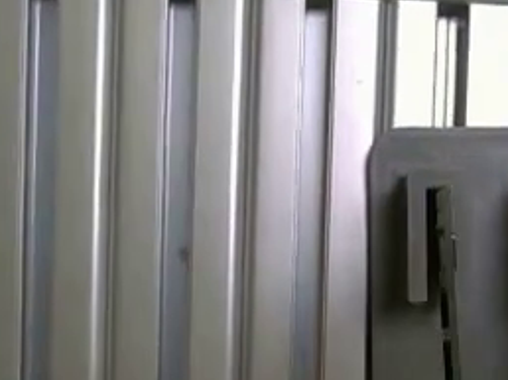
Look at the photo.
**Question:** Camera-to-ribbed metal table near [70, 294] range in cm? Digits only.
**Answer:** 24.3

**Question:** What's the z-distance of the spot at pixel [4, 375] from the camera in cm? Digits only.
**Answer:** 24.2

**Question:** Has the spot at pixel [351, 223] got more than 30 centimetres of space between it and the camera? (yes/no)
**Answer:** No.

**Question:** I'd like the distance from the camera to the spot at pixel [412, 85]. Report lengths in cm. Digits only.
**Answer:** 23.6

